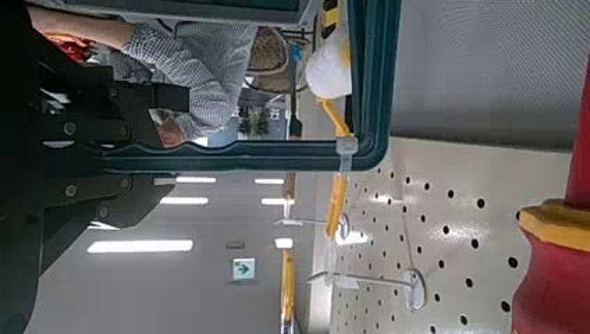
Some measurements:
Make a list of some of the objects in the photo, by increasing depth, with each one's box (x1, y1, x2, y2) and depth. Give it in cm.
red and yellow handle: [512, 61, 590, 334], 7.0 cm
white pegboard: [331, 138, 569, 334], 23.4 cm
metal pegboard hook: [308, 269, 427, 312], 27.1 cm
yellow handled tool: [282, 249, 295, 323], 41.3 cm
green exit sign: [232, 257, 256, 281], 321.8 cm
ceiling light: [88, 239, 193, 253], 322.2 cm
ceiling light: [160, 196, 209, 205], 348.9 cm

